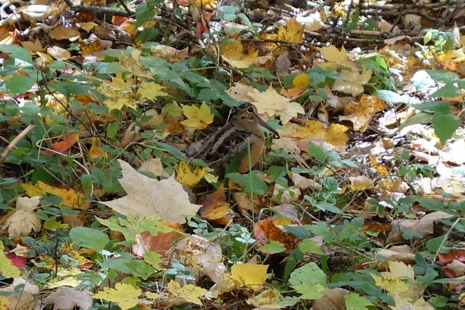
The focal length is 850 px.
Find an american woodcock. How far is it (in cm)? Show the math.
Pixel: (235, 141)
Opposite edges: (209, 165), (261, 118)
Span in the image = sqrt((261 - 209)^2 + (165 - 118)^2) = 70 px
Real span: about 15.8 cm
Depth = focal length * real span / span in the image = 850 * 15.8 / 70 = 191.9 cm
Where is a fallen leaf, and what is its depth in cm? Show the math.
Pixel: (152, 197)
Opposite edges: (119, 182), (197, 210)
Span in the image = sqrt((197 - 119)^2 + (210 - 182)^2) = 83 px
Real span: about 14.8 cm
Depth = focal length * real span / span in the image = 850 * 14.8 / 83 = 151.6 cm
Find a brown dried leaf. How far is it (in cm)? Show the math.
Pixel: (69, 299)
Opposite edges: (43, 299), (91, 298)
Span in the image = sqrt((91 - 43)^2 + (299 - 298)^2) = 48 px
Real span: about 8.5 cm
Depth = focal length * real span / span in the image = 850 * 8.5 / 48 = 150.5 cm
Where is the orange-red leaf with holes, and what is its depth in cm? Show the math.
Pixel: (159, 239)
Opposite edges: (133, 250), (183, 230)
Span in the image = sqrt((183 - 133)^2 + (250 - 230)^2) = 54 px
Real span: about 10.0 cm
Depth = focal length * real span / span in the image = 850 * 10.0 / 54 = 157.4 cm
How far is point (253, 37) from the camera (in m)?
2.519
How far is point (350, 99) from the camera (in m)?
2.280
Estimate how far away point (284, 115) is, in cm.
204.6
